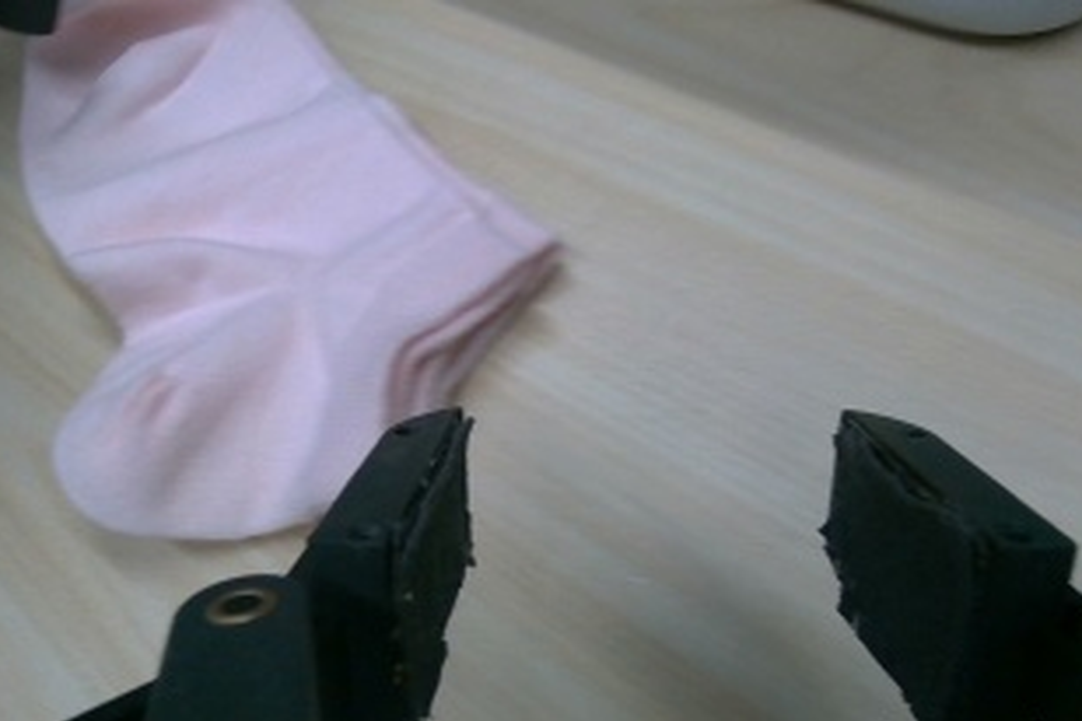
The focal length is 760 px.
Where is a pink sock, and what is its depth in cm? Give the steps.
Position in the image: (302, 267)
Opposite edges: (71, 411), (360, 87)
Size in the image = √((360 - 71)² + (411 - 87)²) = 434 px
Real size ≈ 10.6 cm
Depth = focal length · real size / size in the image = 760 · 10.6 / 434 = 18.6 cm
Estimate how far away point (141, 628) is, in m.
0.145
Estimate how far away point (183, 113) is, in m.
0.206
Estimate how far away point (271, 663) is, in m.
0.059
